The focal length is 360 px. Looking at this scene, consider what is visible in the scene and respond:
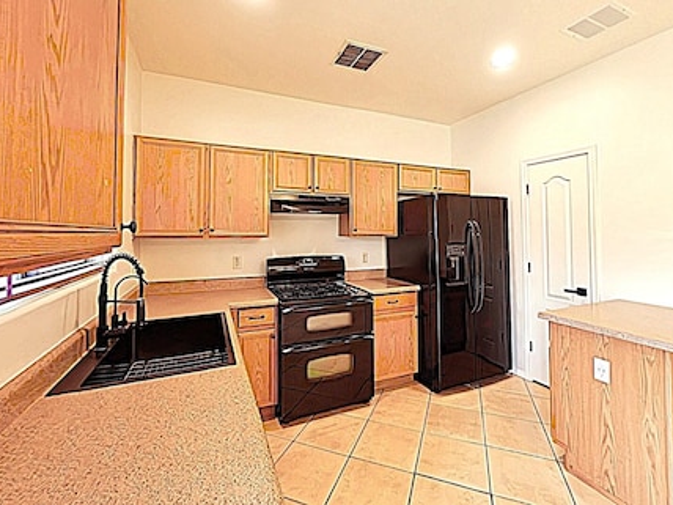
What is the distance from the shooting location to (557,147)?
310 centimetres

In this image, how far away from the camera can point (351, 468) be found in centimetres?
219

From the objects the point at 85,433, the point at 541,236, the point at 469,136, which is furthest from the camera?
the point at 469,136

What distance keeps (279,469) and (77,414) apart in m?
1.57

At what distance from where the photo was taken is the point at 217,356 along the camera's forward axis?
1.39 m

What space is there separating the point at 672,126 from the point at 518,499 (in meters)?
2.53

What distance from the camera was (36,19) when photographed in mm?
516

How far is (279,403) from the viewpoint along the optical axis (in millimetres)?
2745

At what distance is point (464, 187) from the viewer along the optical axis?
157 inches

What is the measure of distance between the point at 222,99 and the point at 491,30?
224 cm

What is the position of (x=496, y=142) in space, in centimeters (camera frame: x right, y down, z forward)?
(165, -114, 371)

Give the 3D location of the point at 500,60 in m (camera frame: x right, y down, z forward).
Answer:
(1.29, -1.50, 2.81)

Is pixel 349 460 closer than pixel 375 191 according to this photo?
Yes

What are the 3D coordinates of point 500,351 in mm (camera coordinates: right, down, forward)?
(1605, 966, 3500)

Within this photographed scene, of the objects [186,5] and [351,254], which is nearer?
[186,5]

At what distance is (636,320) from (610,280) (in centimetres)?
84

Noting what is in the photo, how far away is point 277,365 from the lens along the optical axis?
9.01 feet

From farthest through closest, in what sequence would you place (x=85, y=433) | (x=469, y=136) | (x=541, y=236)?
(x=469, y=136), (x=541, y=236), (x=85, y=433)

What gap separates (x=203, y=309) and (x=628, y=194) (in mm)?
3132

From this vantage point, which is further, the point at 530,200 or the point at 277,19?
the point at 530,200

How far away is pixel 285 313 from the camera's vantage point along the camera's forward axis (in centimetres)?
272

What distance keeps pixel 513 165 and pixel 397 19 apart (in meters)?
1.93

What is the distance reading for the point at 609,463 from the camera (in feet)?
6.16
